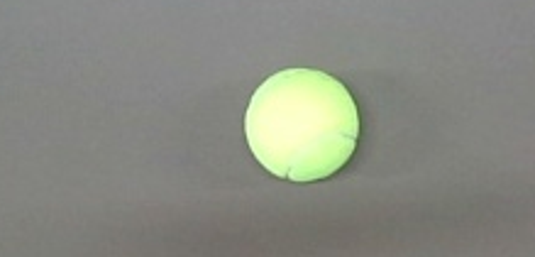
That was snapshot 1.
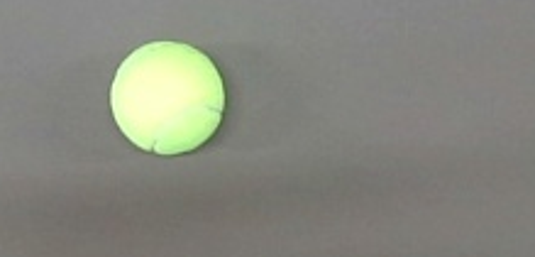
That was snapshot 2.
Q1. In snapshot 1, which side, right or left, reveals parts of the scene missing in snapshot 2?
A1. left

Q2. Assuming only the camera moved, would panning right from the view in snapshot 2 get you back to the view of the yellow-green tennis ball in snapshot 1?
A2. no

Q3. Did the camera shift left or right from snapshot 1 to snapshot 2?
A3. right

